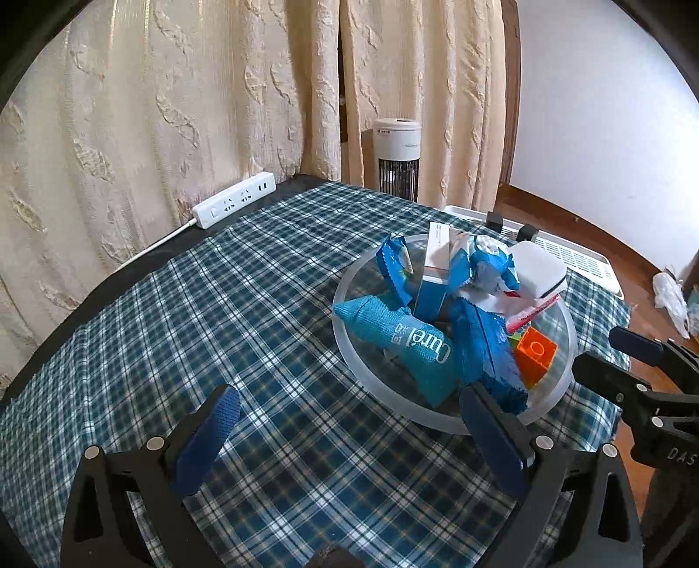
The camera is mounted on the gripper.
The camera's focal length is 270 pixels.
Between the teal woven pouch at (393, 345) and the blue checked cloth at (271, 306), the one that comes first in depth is the teal woven pouch.
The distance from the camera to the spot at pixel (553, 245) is 56 cm.
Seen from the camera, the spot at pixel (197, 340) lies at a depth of 25 cm.
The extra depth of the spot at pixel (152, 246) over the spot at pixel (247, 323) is 12 cm.
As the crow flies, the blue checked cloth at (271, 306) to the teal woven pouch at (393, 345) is 15 cm.
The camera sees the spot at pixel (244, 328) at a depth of 26 cm.
